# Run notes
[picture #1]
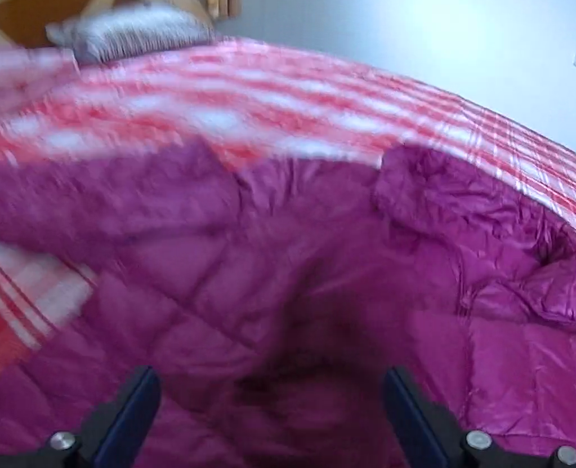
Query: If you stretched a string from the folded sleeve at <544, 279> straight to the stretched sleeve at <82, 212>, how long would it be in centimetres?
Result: Roughly 39.9 cm in a straight line.
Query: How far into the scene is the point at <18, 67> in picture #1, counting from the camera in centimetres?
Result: Its depth is about 53.5 cm.
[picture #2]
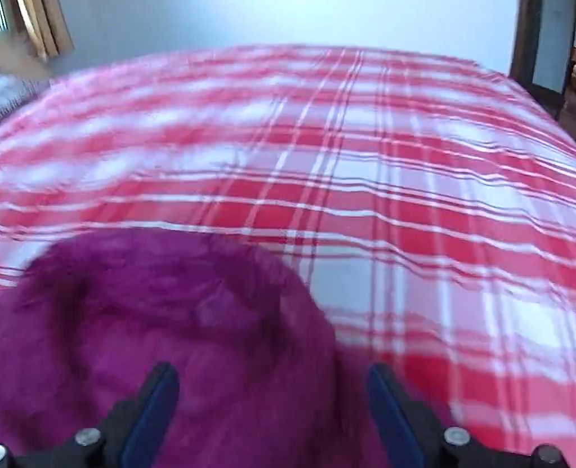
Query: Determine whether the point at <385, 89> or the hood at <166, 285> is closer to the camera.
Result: Pretty sure it's the hood at <166, 285>.
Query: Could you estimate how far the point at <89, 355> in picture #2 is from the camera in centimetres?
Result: It's about 19.2 cm away.
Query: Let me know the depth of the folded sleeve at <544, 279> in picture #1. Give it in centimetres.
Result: Close to 23.7 cm.
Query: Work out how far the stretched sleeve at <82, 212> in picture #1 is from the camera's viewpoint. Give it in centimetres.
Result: Estimated at 25.5 cm.
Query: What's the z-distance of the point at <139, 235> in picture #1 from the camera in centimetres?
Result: Maybe 23.0 cm.
